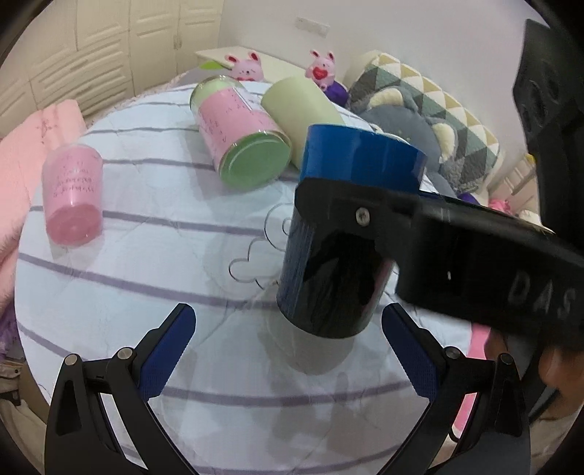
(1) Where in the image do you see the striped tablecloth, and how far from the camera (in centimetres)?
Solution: (146, 256), 15 centimeters
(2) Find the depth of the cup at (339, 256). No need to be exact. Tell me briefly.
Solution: Maybe 9 centimeters.
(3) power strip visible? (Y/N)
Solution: N
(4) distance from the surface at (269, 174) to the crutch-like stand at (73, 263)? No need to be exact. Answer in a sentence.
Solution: This image doesn't seem to have a crutch-like stand in it.
